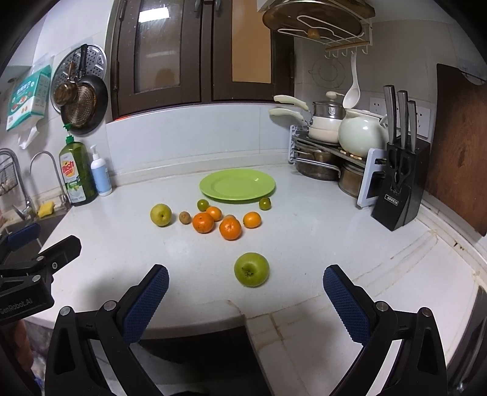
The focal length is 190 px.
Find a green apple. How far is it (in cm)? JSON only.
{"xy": [251, 268], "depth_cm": 24.5}
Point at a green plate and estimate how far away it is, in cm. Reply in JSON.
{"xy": [229, 185], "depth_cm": 56.5}
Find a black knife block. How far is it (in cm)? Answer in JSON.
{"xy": [398, 202], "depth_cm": 33.7}
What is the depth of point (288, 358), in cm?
16.4
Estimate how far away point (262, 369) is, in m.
0.156
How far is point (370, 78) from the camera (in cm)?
44.2
